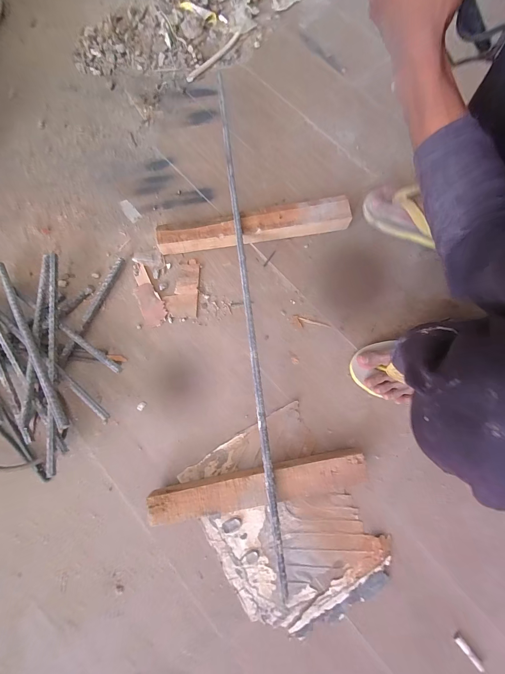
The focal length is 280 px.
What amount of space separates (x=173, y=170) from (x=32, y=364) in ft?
1.510

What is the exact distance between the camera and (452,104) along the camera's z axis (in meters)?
0.246

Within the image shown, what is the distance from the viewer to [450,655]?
38.7cm

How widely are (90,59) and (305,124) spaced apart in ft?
1.740

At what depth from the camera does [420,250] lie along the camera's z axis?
21.11 inches

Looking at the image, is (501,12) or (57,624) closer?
(57,624)

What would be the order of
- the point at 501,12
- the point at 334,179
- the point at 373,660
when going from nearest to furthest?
the point at 373,660 < the point at 334,179 < the point at 501,12

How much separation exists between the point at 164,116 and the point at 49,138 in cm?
25.7

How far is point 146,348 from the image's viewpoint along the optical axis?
1.627ft

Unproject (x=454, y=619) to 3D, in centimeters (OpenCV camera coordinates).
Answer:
(29.2, 40.7, 40.2)

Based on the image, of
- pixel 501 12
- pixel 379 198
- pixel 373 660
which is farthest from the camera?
pixel 501 12

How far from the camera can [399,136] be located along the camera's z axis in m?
0.583

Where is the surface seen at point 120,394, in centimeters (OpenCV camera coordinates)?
(-22.5, 9.9, 47.6)

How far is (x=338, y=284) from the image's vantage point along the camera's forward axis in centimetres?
52.7

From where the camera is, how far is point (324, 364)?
1.611 feet

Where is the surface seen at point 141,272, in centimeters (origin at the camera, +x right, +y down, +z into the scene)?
(-21.1, -12.3, 52.9)

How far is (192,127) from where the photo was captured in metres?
0.622

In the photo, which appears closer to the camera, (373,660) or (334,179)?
(373,660)

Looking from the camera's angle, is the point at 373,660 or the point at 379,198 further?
the point at 379,198

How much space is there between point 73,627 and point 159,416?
0.311 meters

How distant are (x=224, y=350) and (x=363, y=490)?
1.050 feet

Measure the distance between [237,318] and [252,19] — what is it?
2.532ft

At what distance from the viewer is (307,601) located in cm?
40.4
